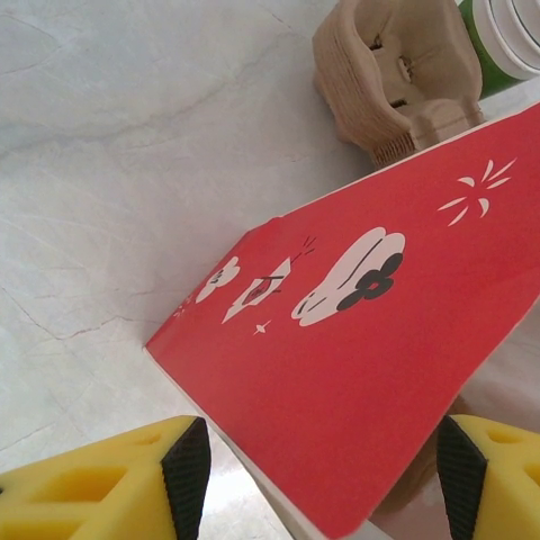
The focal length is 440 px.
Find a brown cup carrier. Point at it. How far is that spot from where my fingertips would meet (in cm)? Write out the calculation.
Where the fingertips would meet: at (323, 438), depth ~ 9.3 cm
Brown cup carrier: at (397, 78), depth ~ 33.7 cm
Forward = object depth - fingertip depth = 33.7 - 9.3 = 24.4 cm
Right of the fingertips ~ 5.9 cm
Down from the fingertips ~ -18.3 cm
Straight-line distance = sqrt(forward**2 + right**2 + down**2) = sqrt(24.4**2 + 5.9**2 + (-18.3)**2) = 31.1 cm
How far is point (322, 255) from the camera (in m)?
0.16
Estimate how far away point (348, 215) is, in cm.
16.9
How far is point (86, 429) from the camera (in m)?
0.27
